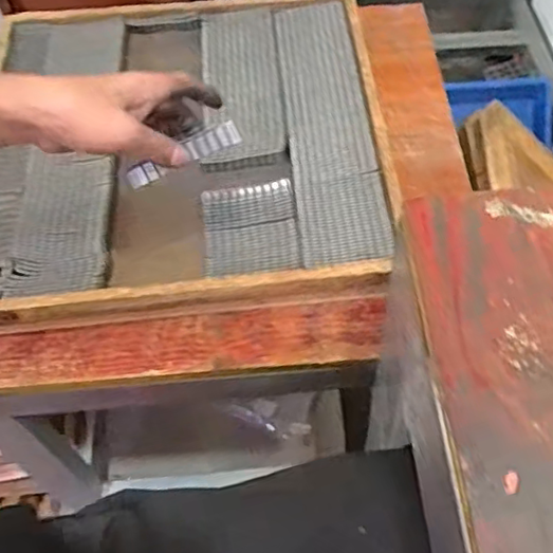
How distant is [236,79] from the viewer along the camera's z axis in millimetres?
740

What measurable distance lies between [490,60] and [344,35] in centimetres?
82.4

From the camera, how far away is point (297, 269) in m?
0.572

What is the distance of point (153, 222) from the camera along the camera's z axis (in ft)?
2.165

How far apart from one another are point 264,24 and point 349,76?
0.146 meters

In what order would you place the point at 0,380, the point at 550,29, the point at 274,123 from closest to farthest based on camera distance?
the point at 0,380, the point at 274,123, the point at 550,29

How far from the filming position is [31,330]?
24.50 inches

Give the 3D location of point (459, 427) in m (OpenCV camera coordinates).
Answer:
(0.086, 0.071, 0.313)

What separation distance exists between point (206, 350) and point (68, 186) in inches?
8.46

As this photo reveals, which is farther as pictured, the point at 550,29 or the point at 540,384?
the point at 550,29

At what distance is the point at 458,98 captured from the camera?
47.54 inches

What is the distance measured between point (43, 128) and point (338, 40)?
0.425 m

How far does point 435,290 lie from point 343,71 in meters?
0.426

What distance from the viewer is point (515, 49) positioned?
4.533 ft

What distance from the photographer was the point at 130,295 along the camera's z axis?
57.5cm

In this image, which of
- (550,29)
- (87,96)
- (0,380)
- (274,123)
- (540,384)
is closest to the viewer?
(540,384)

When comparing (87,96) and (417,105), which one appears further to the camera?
(417,105)

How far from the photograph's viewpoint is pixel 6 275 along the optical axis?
60.6 centimetres

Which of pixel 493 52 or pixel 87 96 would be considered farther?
pixel 493 52

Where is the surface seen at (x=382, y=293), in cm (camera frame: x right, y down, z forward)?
(9.6, 1.5, 60.5)

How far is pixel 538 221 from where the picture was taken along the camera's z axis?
372mm

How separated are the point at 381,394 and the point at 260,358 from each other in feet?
0.434

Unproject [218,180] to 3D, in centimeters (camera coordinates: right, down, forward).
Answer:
(-5.7, -9.6, 67.5)
